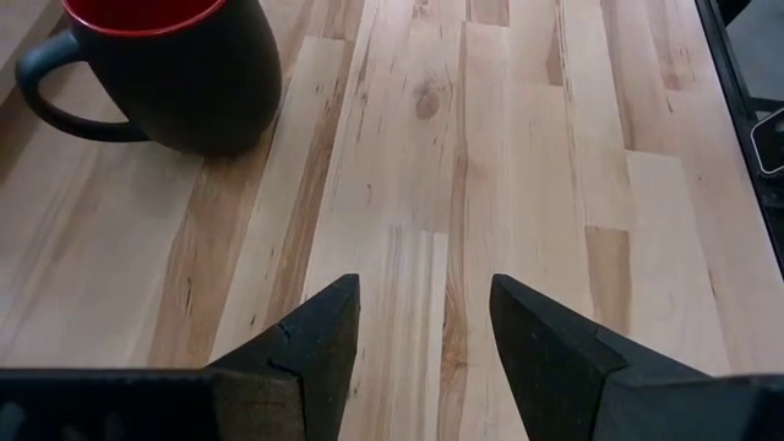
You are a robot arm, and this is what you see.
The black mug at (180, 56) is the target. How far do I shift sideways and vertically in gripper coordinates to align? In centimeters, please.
You'd move 11.8 centimeters left and 6.7 centimeters up.
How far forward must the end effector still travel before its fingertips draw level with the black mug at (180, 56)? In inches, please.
4.6 inches in the pointing direction.
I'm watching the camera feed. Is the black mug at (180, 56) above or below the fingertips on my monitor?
The black mug at (180, 56) appears above the fingertips in the photo.
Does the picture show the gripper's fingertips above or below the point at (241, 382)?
The gripper's fingertips appear above the point at (241, 382) in the picture.
